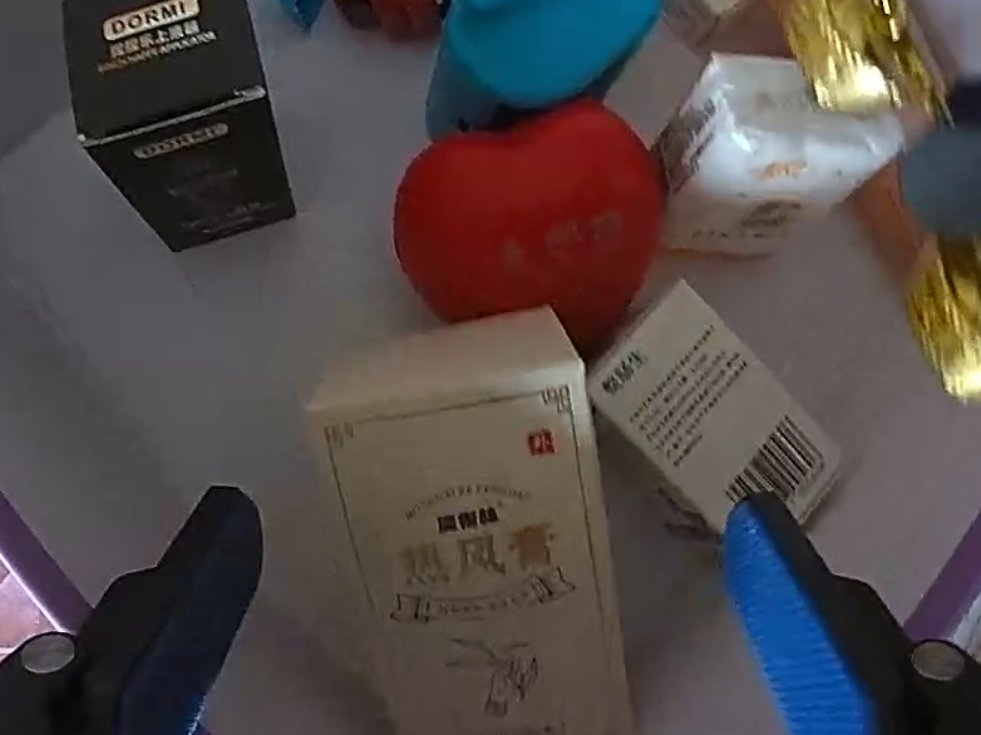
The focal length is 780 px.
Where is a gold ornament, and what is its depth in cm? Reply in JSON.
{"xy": [975, 325], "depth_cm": 10.1}
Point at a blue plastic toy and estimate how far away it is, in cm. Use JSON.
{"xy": [541, 8], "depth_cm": 18.3}
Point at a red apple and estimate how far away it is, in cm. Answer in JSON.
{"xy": [528, 215], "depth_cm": 18.2}
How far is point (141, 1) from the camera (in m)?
0.136
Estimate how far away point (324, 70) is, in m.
0.230
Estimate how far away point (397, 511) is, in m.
0.138
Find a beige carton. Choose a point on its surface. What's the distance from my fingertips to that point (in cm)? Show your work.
Where the fingertips would meet: pixel (488, 500), depth ≈ 13.1 cm
Beige carton: pixel (478, 560), depth ≈ 14.0 cm
Forward = object depth − fingertip depth = 14.0 − 13.1 = 0.9 cm
Right of the fingertips ≈ -0.2 cm
Down from the fingertips ≈ 1.4 cm
Straight-line distance = √(forward² + right² + down²) = √(0.9² + (-0.2)² + 1.4²) = 1.7 cm
